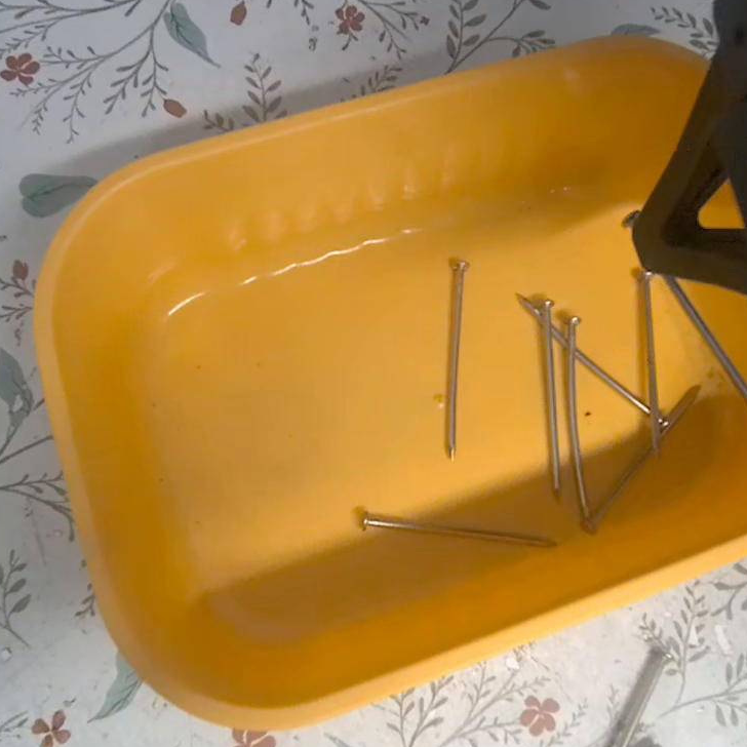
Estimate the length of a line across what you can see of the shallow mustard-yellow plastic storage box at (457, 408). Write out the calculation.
True size ≈ 16.2 cm
Edges: (345, 104), (541, 635)
Size in the image = √((541 - 345)² + (635 - 104)²) = 566 px
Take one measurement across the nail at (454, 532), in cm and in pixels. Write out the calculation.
True size ≈ 7.2 cm
Edges: (360, 519), (551, 546)
Size in the image = √((551 - 360)² + (546 - 519)²) = 193 px
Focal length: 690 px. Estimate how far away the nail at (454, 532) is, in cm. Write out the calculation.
Depth = focal length · true size / size in the image = 690 · 7.2 / 193 = 25.7 cm
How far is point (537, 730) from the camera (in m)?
0.250
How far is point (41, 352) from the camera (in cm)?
19.2
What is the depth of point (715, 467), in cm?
26.7
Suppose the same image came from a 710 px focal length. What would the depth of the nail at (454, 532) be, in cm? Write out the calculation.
Depth = focal length · true size / size in the image = 710 · 7.2 / 193 = 26.5 cm
